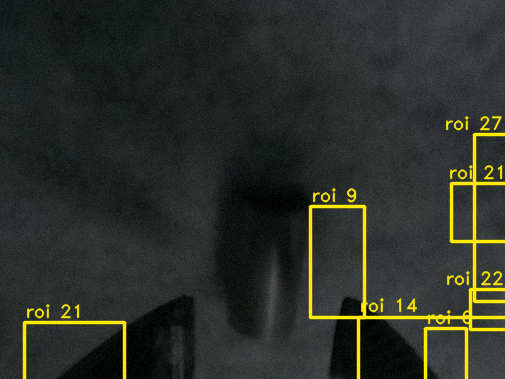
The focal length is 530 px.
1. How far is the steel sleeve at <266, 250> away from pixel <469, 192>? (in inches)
1.9 inches
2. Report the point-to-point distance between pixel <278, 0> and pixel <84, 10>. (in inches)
1.6 inches
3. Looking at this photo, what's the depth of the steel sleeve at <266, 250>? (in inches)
4.7 inches
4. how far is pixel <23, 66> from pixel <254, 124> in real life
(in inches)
2.0 inches
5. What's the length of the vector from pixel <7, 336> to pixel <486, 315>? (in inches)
4.9 inches
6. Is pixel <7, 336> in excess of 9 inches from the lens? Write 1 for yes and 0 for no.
0
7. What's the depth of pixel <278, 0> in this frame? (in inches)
4.4 inches
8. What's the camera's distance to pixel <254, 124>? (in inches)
4.7 inches
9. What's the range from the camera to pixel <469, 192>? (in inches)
4.9 inches
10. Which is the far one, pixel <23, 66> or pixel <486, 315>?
pixel <486, 315>
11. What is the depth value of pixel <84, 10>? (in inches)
4.4 inches
